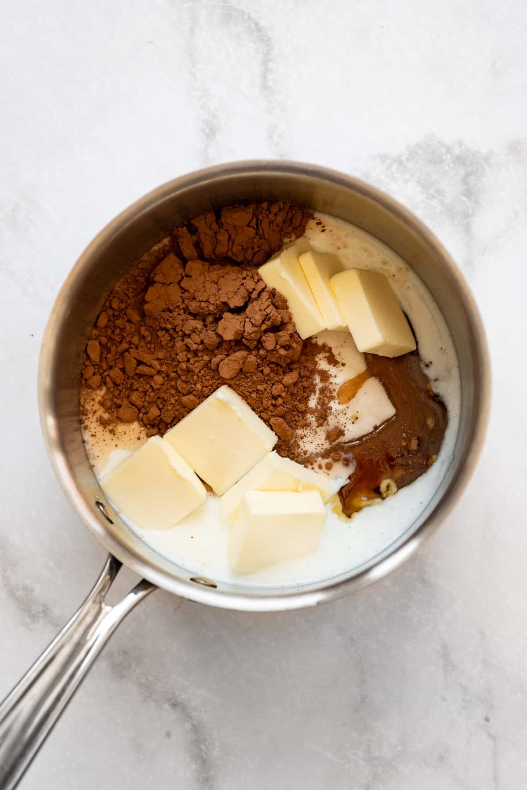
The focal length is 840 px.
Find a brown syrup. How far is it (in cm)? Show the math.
Position in the image: (396, 434)
Edge pixels: (359, 509), (418, 353)
Size in pixels = √((418 - 359)² + (509 - 353)²) = 167 px
True size ≈ 7.5 cm
Depth = focal length · true size / size in pixels = 840 · 7.5 / 167 = 37.7 cm
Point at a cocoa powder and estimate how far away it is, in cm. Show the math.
Position in the image: (204, 327)
Edge pixels: (102, 419), (309, 215)
Size in pixels = √((309 - 102)² + (419 - 215)²) = 291 px
True size ≈ 12.8 cm
Depth = focal length · true size / size in pixels = 840 · 12.8 / 291 = 36.9 cm
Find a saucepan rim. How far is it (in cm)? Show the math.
Position in the image: (290, 592)
Edge pixels: (243, 608), (275, 163)
Size in pixels = √((275 - 243)² + (608 - 163)²) = 446 px
True size ≈ 17.8 cm
Depth = focal length · true size / size in pixels = 840 · 17.8 / 446 = 33.5 cm
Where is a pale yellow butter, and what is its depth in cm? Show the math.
Position in the image: (222, 438)
Edge pixels: (173, 446), (270, 429)
Size in pixels = √((270 - 173)² + (446 - 429)²) = 98 px
True size ≈ 4.3 cm
Depth = focal length · true size / size in pixels = 840 · 4.3 / 98 = 36.9 cm
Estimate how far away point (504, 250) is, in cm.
38.9
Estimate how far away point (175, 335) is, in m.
0.37
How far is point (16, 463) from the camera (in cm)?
38.8
